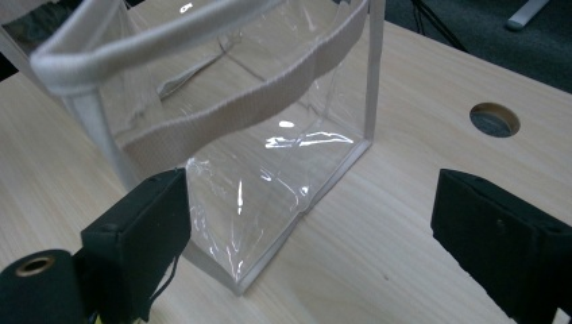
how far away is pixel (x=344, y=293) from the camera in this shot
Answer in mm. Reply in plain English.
The distance from the camera to pixel (x=344, y=293) is 242 millimeters.

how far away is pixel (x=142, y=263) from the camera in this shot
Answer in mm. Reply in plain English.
The distance from the camera to pixel (x=142, y=263) is 66 millimeters.

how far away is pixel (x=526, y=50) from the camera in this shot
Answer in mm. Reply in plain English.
The distance from the camera to pixel (x=526, y=50) is 1274 millimeters.

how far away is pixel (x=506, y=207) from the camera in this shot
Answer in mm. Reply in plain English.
The distance from the camera to pixel (x=506, y=207) is 68 millimeters.

